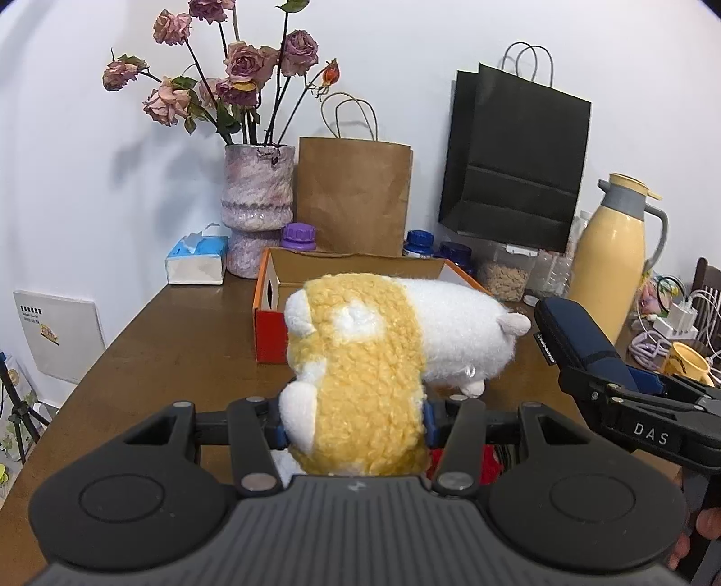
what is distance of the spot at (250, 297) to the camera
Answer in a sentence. I'd estimate 52.2 centimetres.
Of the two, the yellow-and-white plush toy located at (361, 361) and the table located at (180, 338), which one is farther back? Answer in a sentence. The table is the more distant one.
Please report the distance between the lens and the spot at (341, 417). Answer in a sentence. I'd estimate 10.0 centimetres.
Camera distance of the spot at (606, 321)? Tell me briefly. Roughly 45.5 centimetres from the viewpoint.
